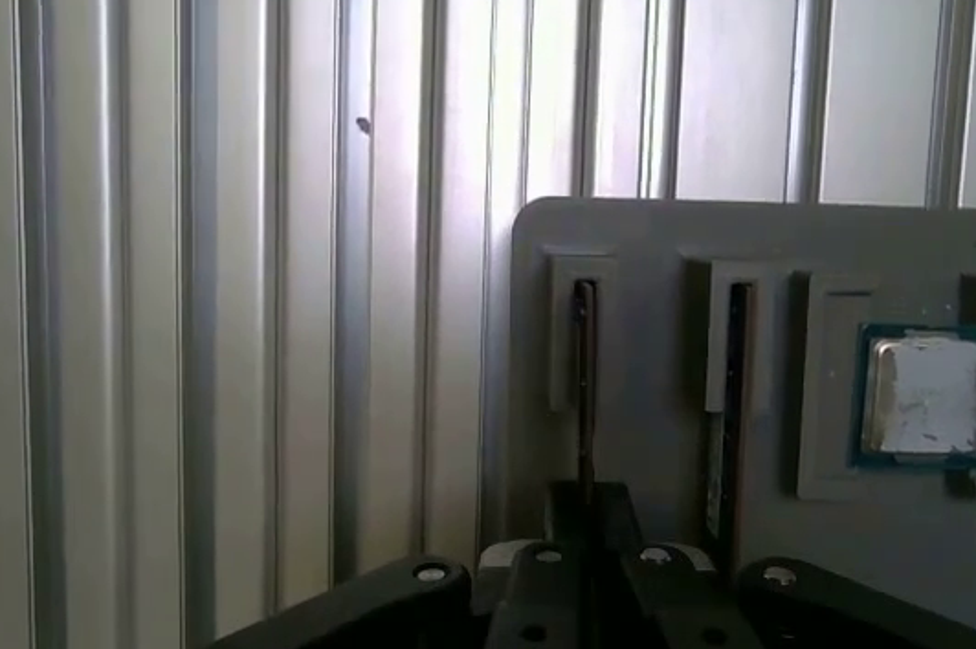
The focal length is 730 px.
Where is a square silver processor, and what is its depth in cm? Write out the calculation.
Pixel: (929, 380)
Endpoints: (921, 458), (932, 332)
Apparent size = sqrt((932 - 921)^2 + (458 - 332)^2) = 126 px
Physical size ≈ 3.2 cm
Depth = focal length * physical size / apparent size = 730 * 3.2 / 126 = 18.5 cm
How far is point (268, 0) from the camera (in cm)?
18.3
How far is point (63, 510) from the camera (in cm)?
19.2
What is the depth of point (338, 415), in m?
0.193
